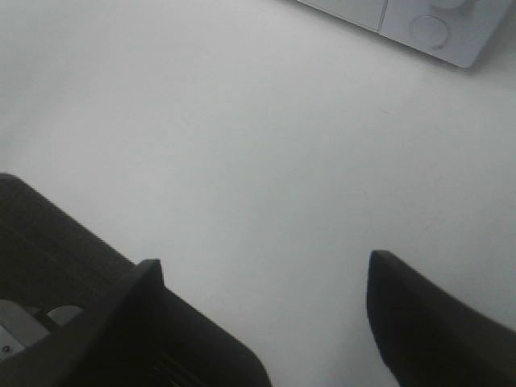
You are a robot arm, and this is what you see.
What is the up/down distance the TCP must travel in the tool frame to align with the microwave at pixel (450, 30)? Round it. Up 7 cm
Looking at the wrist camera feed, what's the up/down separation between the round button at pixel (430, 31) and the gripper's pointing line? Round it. Up 7 cm
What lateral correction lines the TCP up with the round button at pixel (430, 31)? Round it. Right 16 cm
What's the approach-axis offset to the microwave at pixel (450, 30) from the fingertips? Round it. Approx. 26 cm
